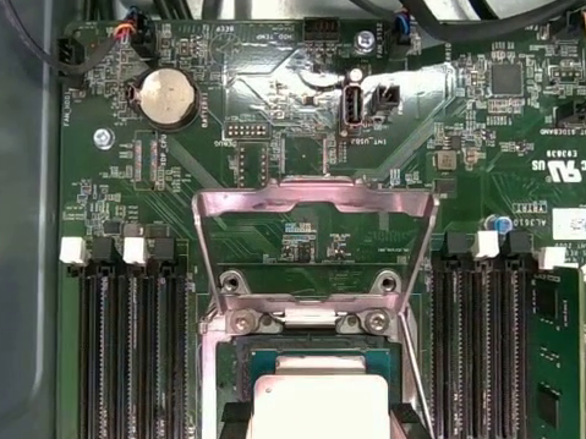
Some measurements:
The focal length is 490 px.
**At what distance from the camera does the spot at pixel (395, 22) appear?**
16.0 cm.

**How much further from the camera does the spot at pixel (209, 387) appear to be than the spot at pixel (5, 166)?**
2.4 cm.

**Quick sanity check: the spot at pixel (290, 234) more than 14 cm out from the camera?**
Yes.

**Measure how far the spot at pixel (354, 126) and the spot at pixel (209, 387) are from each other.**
10.4 cm.

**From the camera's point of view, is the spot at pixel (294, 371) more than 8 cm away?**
Yes.

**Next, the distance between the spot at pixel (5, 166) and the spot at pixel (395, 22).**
13.2 cm.

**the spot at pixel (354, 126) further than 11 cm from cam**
Yes.

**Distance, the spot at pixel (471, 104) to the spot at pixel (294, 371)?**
11.3 cm.

